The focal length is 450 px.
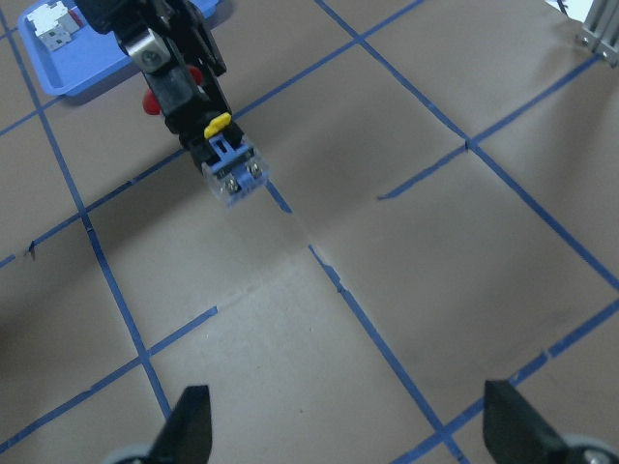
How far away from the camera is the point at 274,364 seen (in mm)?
497

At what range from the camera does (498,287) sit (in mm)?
487

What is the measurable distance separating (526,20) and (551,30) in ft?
0.12

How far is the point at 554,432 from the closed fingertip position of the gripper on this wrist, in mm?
68

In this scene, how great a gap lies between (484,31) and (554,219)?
0.30 metres

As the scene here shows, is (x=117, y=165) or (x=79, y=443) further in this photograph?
(x=117, y=165)

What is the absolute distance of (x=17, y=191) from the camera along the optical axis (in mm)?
675

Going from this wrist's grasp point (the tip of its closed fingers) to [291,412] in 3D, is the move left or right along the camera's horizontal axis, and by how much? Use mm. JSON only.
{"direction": "left", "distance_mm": 36}

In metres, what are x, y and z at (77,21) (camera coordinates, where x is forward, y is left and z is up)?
(0.800, 0.427, 0.373)

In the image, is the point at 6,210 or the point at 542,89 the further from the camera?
the point at 6,210

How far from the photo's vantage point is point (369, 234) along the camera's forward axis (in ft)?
1.77

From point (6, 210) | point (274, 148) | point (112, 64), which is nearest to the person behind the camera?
point (274, 148)

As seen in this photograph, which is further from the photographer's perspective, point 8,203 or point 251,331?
point 8,203

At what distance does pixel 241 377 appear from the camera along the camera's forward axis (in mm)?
498

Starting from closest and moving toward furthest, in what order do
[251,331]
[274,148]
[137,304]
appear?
[251,331], [137,304], [274,148]

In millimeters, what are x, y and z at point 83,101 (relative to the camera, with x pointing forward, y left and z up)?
(728, 378, 208)

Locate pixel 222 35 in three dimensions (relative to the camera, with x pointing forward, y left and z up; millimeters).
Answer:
(733, 151, 318)

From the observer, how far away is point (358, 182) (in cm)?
57.3

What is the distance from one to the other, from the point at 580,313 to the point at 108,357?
533 millimetres

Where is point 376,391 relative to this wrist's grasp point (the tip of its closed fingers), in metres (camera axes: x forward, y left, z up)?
(0.307, -0.053, -0.109)

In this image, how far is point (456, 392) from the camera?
45.2 cm

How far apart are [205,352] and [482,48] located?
1.787ft

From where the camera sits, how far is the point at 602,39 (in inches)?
22.41

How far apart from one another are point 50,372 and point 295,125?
44.5 cm

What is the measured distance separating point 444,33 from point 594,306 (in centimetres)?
42.2

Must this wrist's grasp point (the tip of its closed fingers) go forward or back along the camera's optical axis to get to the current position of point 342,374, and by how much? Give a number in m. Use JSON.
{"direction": "forward", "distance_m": 0.320}

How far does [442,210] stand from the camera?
0.54 meters
